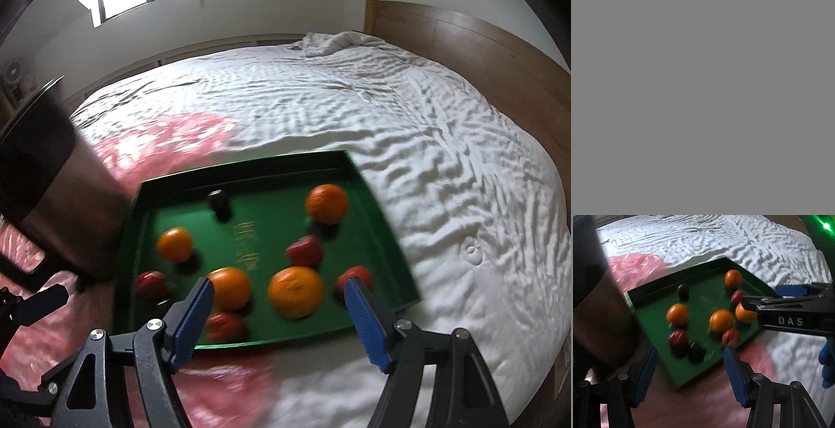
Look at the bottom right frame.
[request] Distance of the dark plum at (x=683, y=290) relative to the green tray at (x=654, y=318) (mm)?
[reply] 86 mm
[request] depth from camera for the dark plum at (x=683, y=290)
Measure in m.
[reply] 0.293 m
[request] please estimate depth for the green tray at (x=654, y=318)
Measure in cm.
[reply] 26.1 cm
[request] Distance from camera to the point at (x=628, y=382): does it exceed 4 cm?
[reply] yep
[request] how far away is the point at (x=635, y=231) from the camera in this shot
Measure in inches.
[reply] 23.9 in
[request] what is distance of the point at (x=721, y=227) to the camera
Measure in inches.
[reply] 26.9 in
